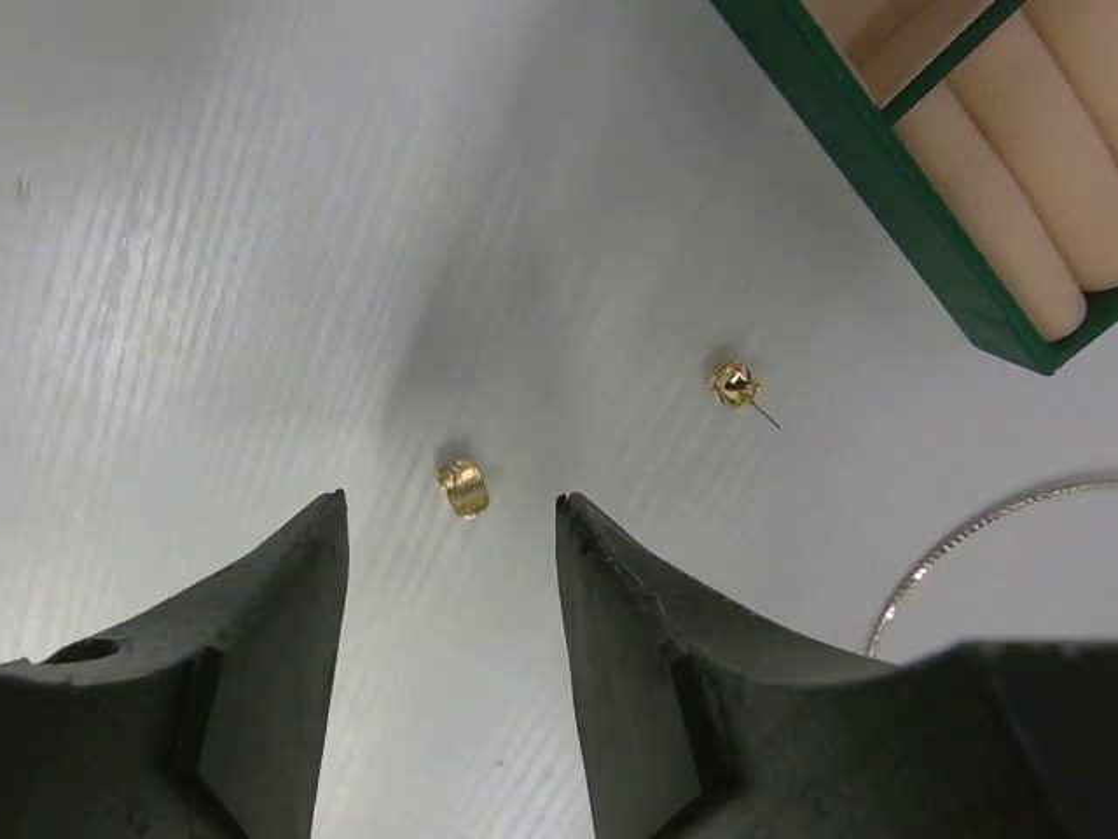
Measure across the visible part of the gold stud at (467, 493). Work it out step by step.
Actual span ≈ 1.3 cm
Edges: (452, 464), (478, 513)
Apparent span = √((478 − 452)² + (513 − 464)²) = 55 px
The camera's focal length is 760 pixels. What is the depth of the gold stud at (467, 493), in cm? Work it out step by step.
Distance from the camera = focal length × actual span / apparent span = 760 × 1.3 / 55 = 18.0 cm
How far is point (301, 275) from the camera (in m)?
0.159
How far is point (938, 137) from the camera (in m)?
0.137
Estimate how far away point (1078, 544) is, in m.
0.198
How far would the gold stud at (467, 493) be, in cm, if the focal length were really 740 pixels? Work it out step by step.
Distance from the camera = focal length × actual span / apparent span = 740 × 1.3 / 55 = 17.5 cm
